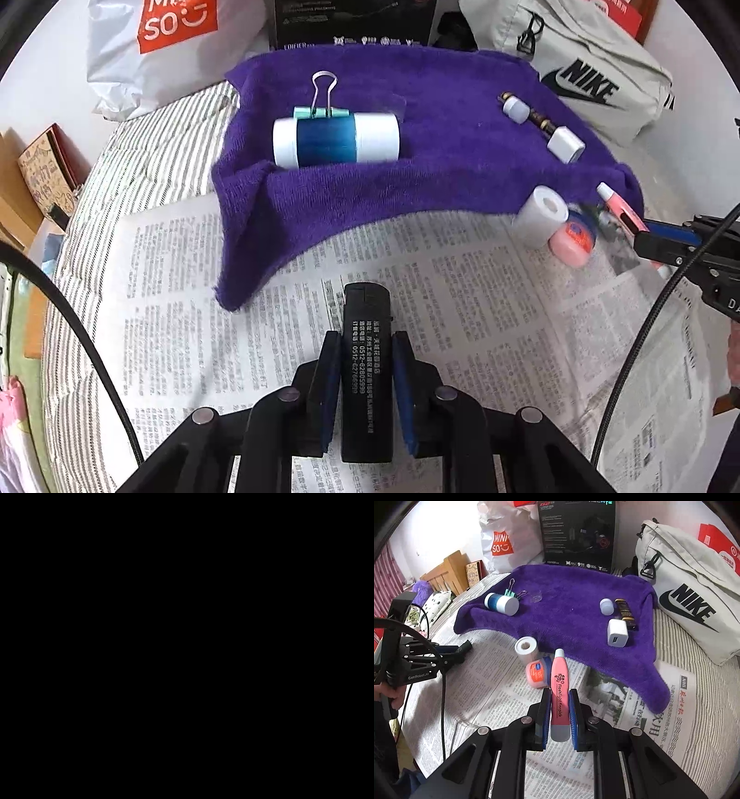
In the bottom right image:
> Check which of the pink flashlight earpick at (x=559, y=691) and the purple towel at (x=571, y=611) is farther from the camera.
purple towel
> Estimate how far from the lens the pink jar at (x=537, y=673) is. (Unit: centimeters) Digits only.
16.1
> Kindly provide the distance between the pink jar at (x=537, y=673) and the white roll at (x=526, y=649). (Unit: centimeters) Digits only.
3.9
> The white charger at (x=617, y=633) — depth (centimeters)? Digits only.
17.1
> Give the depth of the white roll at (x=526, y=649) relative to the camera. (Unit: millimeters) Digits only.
181
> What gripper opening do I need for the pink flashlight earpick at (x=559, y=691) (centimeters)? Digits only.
1.4
